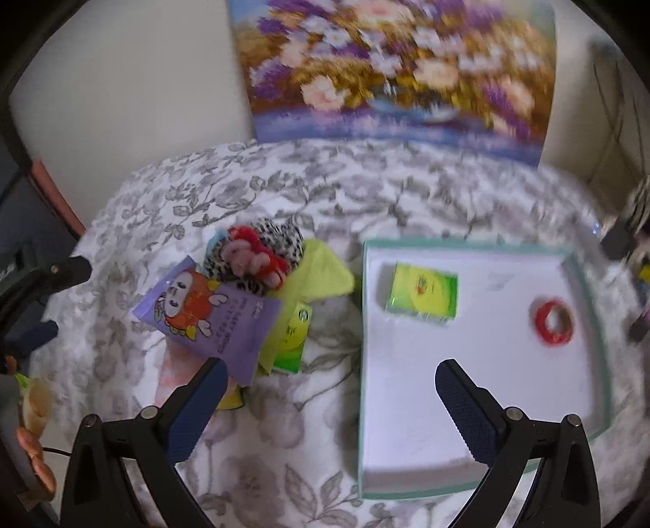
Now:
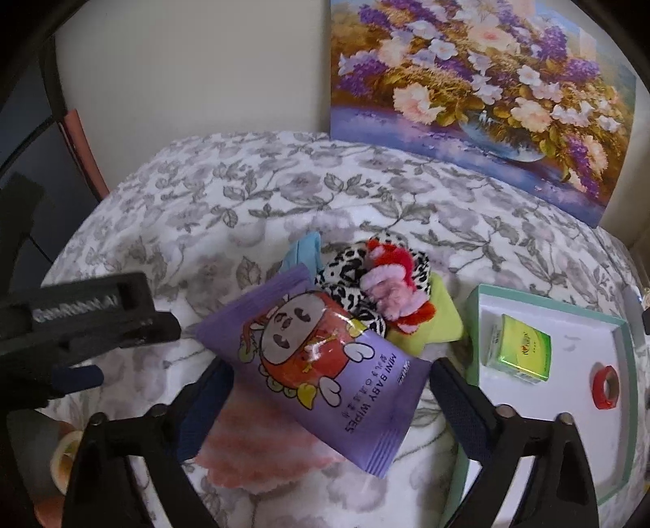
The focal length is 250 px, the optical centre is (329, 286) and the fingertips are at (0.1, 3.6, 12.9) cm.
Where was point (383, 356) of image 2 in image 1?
[236, 300]
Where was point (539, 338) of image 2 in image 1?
[440, 279]
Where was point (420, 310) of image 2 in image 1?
[263, 268]
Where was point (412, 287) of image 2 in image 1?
[258, 251]
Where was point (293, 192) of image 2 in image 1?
[225, 199]
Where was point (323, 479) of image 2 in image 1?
[253, 421]
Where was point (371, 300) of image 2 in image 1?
[229, 267]
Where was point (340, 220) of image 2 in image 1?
[258, 214]
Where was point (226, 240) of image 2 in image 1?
[175, 250]
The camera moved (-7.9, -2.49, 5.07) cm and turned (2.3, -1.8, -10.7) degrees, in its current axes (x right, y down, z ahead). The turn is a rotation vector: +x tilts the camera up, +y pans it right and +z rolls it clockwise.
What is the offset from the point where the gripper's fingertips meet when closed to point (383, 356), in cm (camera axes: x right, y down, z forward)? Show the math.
Match in image 1: (236, 300)
Lens distortion: small
With the camera's turn undone = (236, 300) rotated by (-2.3, 1.8, 10.7) degrees = (243, 293)
Shift in x = 243 - 383 = -140 px
Pixels from centre = 243 - 329 = -86 px
Depth = (focal length * move right - pixels from centre * move ahead) / shift = (250 * (-7.9) - (-86) * 5.07) / (-140) = (-1975 - (-436.02)) / (-140) = -1538.98 / (-140) = 11.0 cm
Right of the camera ≈ 2.5 cm
Down from the camera ≈ 3.3 cm
From the fingertips = (right, down, depth) - fingertips = (2.5, 3.3, 11.0) - (0.1, 3.6, 12.9) = (2.4, -0.3, -1.9) cm
Between the fingers? maybe
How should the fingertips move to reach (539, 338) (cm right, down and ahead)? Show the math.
Match in image 1: (440, 279)
Lens distortion: too large to triangulate
Estimated depth ≈ 15.9 cm
Right of the camera ≈ 18.6 cm
Down from the camera ≈ 4.7 cm
From the fingertips = (right, down, depth) - fingertips = (18.6, 4.7, 15.9) - (0.1, 3.6, 12.9) = (18.5, 1.1, 3.0) cm
Between the fingers? no
